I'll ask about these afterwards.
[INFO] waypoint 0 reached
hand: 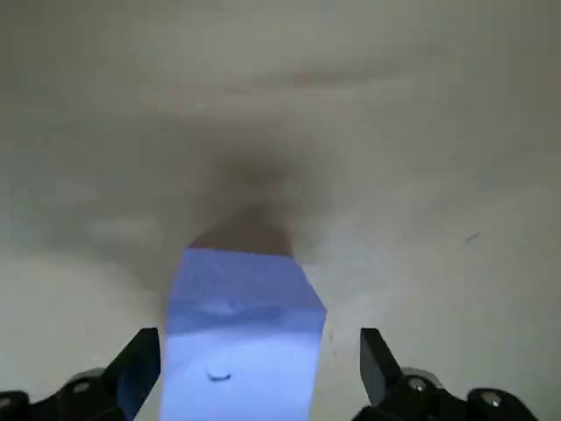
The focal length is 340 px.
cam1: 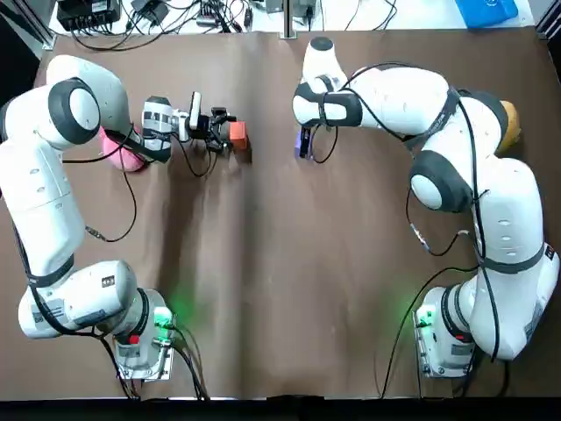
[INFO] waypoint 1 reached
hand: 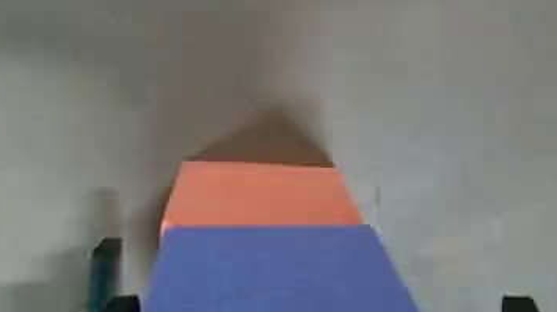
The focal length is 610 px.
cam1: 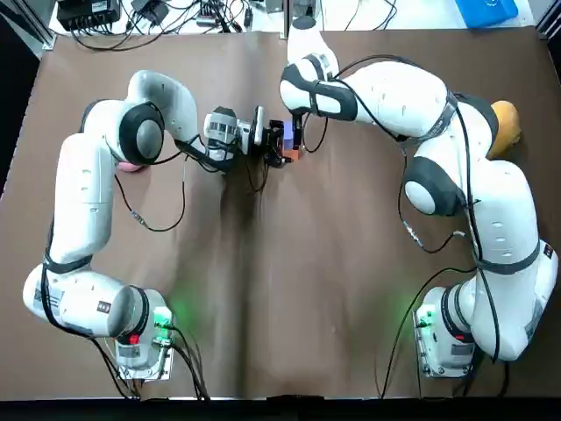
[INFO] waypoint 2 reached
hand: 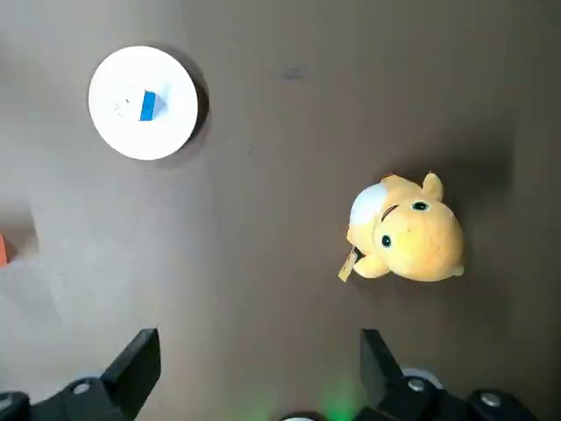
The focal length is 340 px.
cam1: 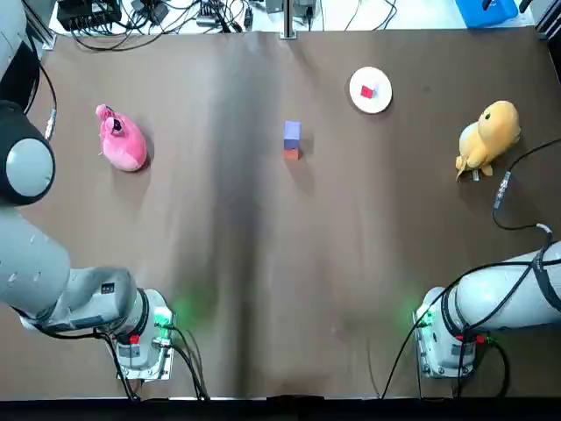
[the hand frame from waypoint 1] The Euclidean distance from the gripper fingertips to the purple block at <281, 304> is 1.6 in.
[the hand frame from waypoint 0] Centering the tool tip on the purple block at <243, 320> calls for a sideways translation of 0.2 in to the left.
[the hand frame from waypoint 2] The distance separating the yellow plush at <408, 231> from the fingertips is 11.9 in.
